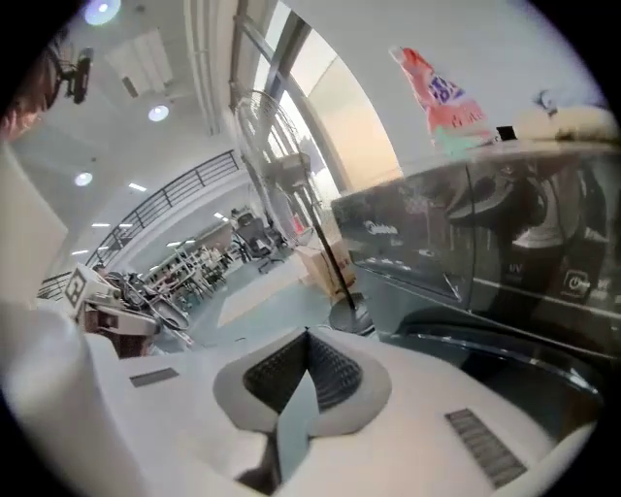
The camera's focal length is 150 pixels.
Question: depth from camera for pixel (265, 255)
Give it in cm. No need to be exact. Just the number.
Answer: 270

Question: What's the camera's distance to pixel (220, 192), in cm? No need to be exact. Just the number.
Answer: 388

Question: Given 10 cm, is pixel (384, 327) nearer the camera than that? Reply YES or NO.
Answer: NO

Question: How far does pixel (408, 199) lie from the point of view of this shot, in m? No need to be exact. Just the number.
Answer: 0.12

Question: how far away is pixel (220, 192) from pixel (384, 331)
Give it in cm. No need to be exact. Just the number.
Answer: 505

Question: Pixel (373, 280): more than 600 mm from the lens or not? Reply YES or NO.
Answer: NO

